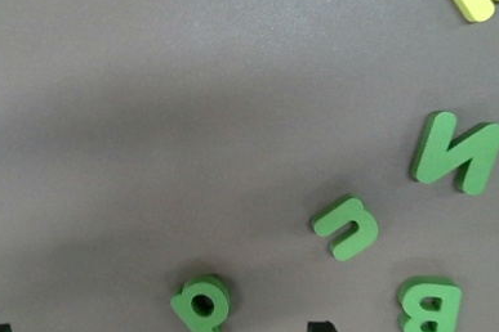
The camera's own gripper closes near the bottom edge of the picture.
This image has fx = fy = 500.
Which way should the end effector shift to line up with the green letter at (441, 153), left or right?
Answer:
Right, as far as I can tell.
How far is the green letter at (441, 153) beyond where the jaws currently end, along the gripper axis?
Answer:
Roughly 0.051 metres ahead of the tips.
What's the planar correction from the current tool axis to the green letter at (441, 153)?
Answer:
It's 0.116 metres to the right and 0.053 metres up in the gripper's frame.
